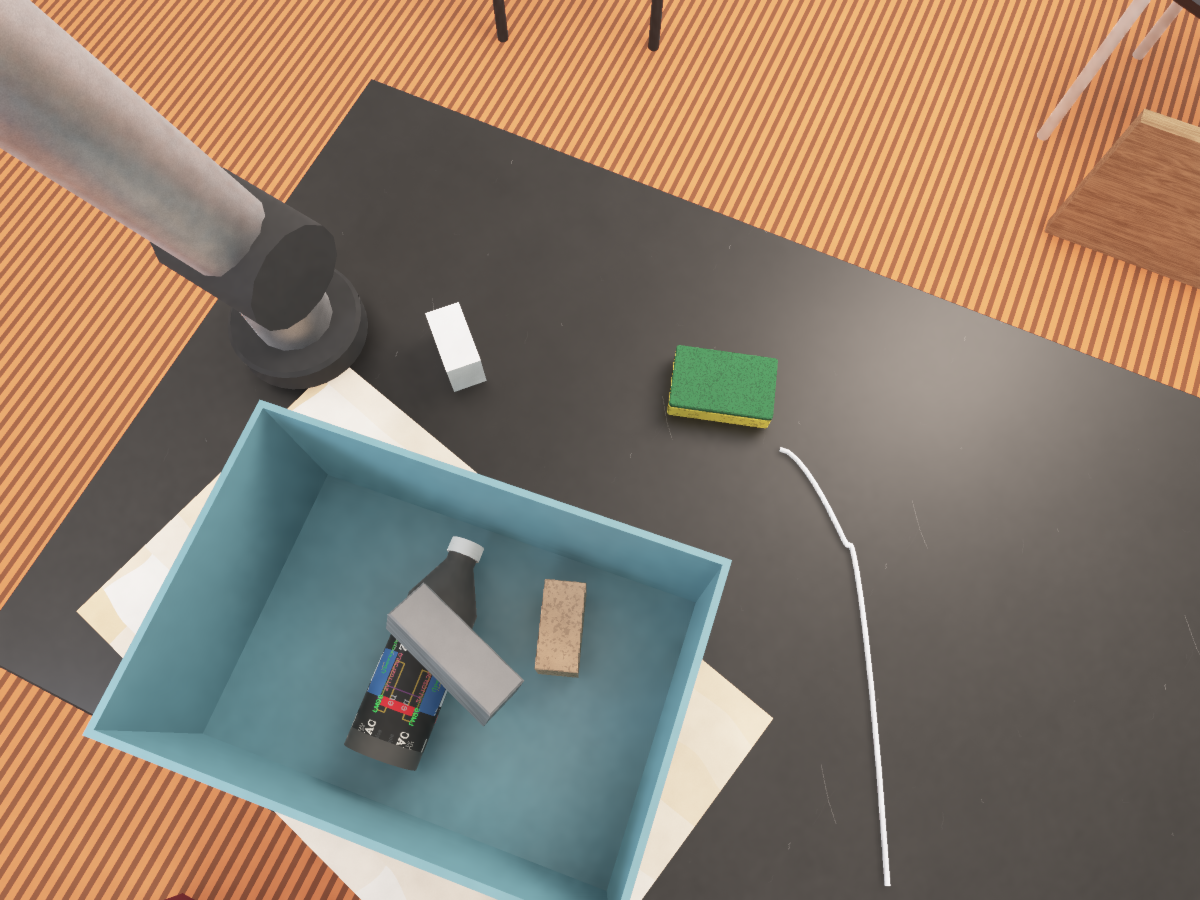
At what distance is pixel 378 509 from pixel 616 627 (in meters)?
0.25

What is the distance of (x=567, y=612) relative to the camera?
2.318ft

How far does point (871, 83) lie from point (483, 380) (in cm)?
168.5

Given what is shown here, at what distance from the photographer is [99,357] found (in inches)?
70.85

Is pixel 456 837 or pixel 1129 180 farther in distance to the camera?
pixel 1129 180

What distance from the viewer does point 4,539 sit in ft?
5.46

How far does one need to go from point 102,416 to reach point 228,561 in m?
1.33

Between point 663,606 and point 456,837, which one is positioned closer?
point 456,837

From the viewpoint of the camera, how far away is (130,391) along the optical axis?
1774mm

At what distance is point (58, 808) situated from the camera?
1500 mm

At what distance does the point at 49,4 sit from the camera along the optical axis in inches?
83.92

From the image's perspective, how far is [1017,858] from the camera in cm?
69.6

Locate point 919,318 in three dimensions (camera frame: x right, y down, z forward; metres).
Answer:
(0.332, -0.136, 0.866)

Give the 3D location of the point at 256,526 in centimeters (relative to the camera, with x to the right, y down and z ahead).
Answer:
(-28.6, 6.4, 69.4)

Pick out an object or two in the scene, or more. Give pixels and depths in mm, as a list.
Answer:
- bottle [406,681]: 676 mm

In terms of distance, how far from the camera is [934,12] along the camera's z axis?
2145 mm

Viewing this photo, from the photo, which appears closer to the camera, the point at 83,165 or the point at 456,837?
the point at 83,165

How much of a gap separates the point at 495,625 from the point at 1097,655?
54.4 cm
